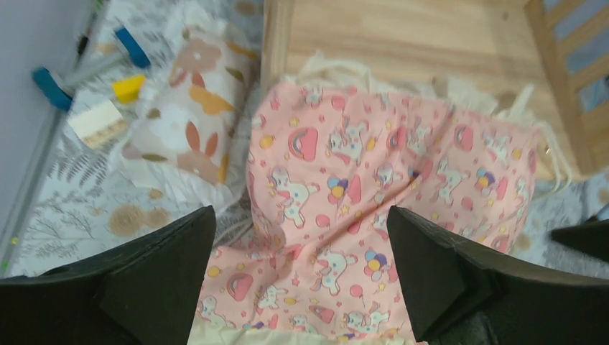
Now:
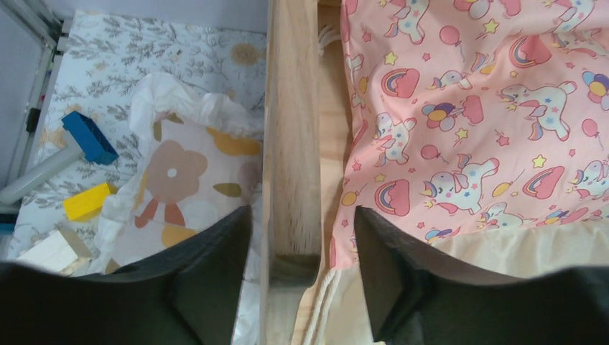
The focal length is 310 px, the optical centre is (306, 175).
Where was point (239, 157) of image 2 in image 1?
[242, 56]
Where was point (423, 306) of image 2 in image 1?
on the gripper
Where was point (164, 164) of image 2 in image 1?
[192, 51]
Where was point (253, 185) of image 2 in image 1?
[251, 79]
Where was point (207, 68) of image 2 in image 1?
[218, 14]
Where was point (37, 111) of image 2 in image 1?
[86, 38]
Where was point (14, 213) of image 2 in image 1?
[71, 93]
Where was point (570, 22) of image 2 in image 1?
out of view
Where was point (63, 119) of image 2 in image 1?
[113, 33]
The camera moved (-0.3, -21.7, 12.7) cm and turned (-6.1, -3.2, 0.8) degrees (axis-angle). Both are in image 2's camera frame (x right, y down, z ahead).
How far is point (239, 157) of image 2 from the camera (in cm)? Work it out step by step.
In image 1: (242, 56)
Lens distortion: small
With the camera's turn undone = (242, 56) rotated by (6.1, 3.2, -0.8) degrees = (255, 19)
Parallax in y = 19 - 157 = -138 px
Pixels from centre = 19 - 175 = -156 px
Depth = (focal length * move down - pixels from centre * move ahead) / parallax = (310 * (-21.7) - (-156) * 12.7) / (-138) = (-6727 - (-1981.2)) / (-138) = -4745.8 / (-138) = 34.4 cm
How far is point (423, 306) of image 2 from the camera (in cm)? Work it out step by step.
In image 1: it moves with the camera, so can't triangulate
Depth: about 6.3 cm
